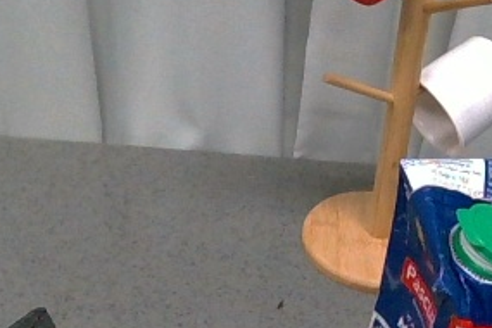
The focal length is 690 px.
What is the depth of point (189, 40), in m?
0.657
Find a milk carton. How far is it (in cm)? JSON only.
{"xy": [470, 289], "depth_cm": 27.2}
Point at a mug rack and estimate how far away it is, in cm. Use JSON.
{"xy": [347, 228], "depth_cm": 59.4}
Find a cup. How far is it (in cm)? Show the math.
Location: (473, 85)
Endpoints: (435, 61), (489, 123)
Size in pixels = √((489 - 435)² + (123 - 61)²) = 82 px
Actual size ≈ 6.2 cm
Distance from the camera = focal length · actual size / size in pixels = 690 · 6.2 / 82 = 52.2 cm
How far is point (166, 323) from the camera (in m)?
0.503
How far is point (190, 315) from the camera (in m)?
0.511
